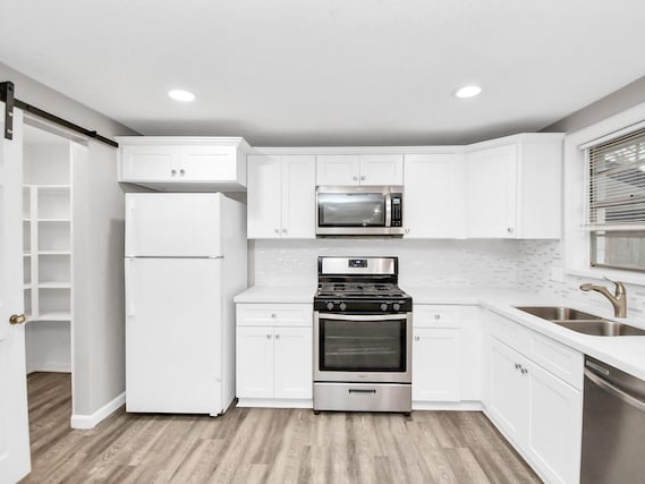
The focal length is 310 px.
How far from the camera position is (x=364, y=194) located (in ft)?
9.03

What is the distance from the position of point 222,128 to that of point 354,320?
1962 millimetres

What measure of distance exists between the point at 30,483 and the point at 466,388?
297 cm

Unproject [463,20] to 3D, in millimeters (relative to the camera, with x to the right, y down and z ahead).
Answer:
(604, -948, 1314)

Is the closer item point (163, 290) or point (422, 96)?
point (422, 96)

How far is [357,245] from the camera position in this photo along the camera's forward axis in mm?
3166

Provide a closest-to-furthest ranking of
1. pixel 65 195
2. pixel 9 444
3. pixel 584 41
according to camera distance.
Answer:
pixel 584 41
pixel 9 444
pixel 65 195

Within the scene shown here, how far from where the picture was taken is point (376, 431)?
7.54 feet

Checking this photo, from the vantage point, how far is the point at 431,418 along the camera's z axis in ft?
8.05

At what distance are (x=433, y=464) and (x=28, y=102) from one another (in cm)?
333

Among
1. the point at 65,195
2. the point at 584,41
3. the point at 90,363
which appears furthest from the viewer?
the point at 65,195

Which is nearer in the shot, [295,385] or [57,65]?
[57,65]

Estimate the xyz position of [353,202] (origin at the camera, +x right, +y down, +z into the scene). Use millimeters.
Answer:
(276, -354, 2751)

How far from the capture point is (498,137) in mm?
2841

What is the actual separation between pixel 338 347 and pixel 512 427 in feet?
4.26

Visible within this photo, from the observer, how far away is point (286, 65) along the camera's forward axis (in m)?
1.68

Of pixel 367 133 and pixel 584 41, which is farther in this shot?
pixel 367 133

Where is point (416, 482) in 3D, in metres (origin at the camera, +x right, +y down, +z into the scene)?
(0.56, 1.42, 1.81)

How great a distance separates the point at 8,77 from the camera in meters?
1.75

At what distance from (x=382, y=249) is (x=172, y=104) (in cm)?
220

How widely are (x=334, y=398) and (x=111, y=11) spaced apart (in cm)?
272

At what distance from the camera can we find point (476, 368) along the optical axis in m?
2.52

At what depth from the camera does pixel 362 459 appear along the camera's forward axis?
2.00 m
